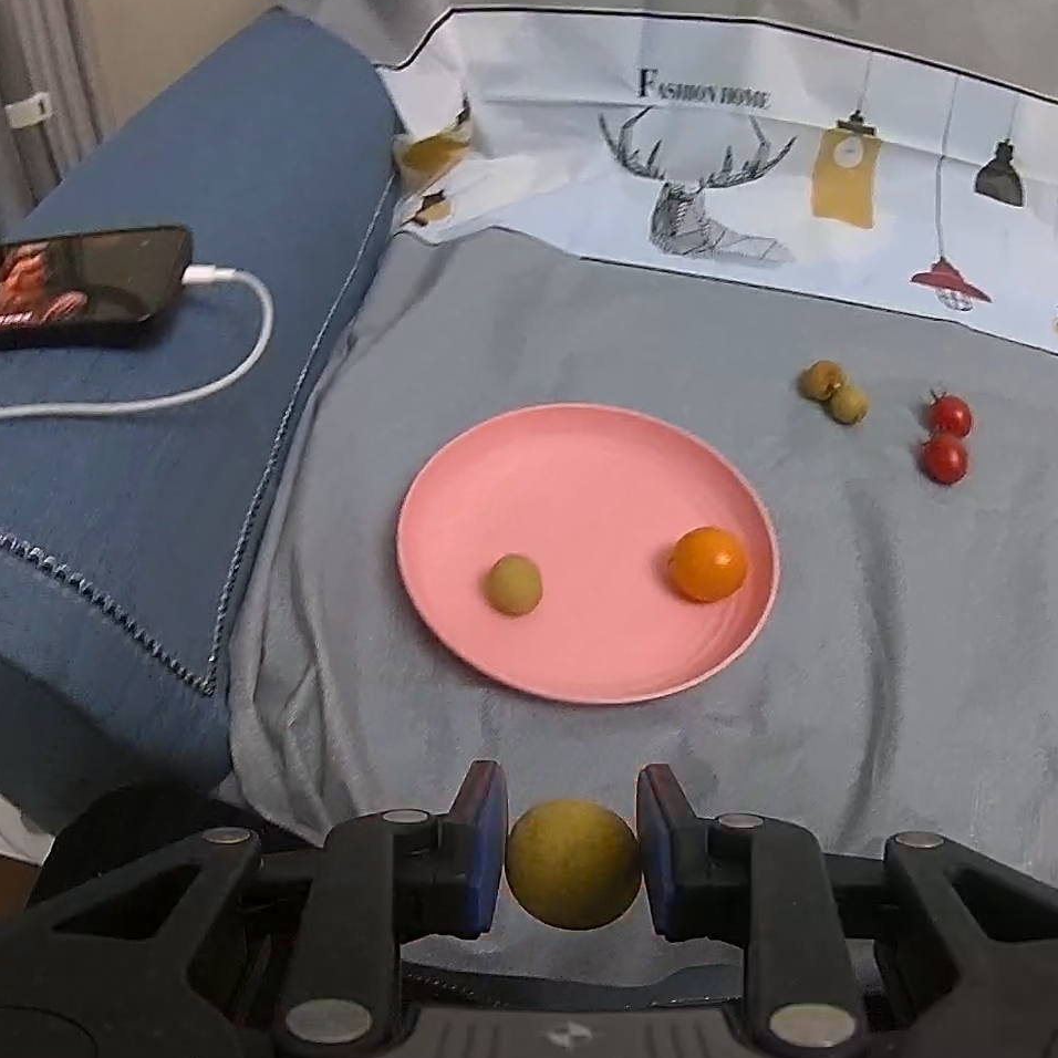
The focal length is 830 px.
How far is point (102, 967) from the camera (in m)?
0.061
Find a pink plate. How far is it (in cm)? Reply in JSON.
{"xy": [553, 464], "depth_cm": 47.9}
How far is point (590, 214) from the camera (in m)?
0.663
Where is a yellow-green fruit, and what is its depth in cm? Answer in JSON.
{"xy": [573, 881], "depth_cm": 12.6}
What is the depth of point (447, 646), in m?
0.402
